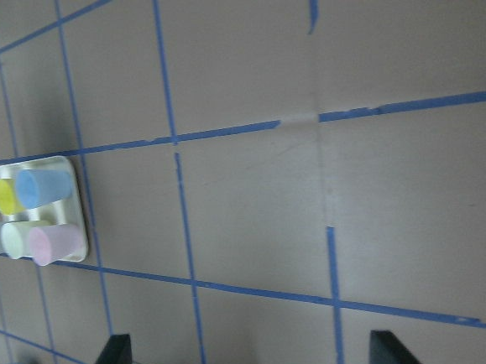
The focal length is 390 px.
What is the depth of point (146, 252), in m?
0.699
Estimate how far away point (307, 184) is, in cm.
50.0
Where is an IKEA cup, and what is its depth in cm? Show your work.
Location: (39, 186)
Endpoints: (16, 189), (71, 189)
Span in the image = 71 − 16 = 55 px
Real span ≈ 10.1 cm
Depth = focal length × real span / span in the image = 390 × 10.1 / 55 = 71.6 cm
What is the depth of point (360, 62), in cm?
43.9
